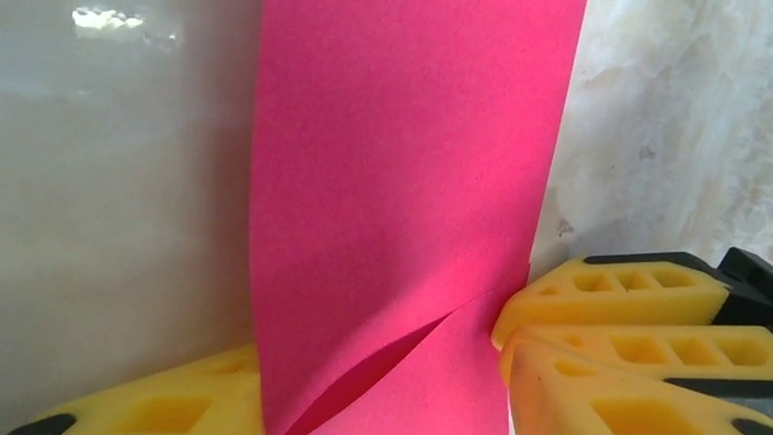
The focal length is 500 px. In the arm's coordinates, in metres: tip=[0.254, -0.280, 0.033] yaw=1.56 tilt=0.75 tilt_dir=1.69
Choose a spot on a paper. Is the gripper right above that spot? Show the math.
Paper: pixel (425, 1)
Going straight down, the gripper lands at: (361, 335)
Gap right in the picture ~ 0.019 m
Gap up in the picture ~ 0.063 m
Picture right, in the arm's axes = (cos(yaw), sin(yaw)) = (cos(1.56), sin(1.56)) = (0.011, 1.000)
Picture up, in the arm's axes = (-sin(yaw), cos(yaw)) = (-1.000, 0.011)
Move = gap right * picture right + gap up * picture up = 0.019 * (0.011, 1.000) + 0.063 * (-1.000, 0.011) = (-0.063, 0.020) m
Goal = tip + move = (0.254, -0.280) + (-0.063, 0.020) = (0.191, -0.260) m
Length of the move = sqrt((-0.063)**2 + 0.020**2) = 0.066 m
Lined up (within 0.02 m)? 0.066 >= 0.02, so no
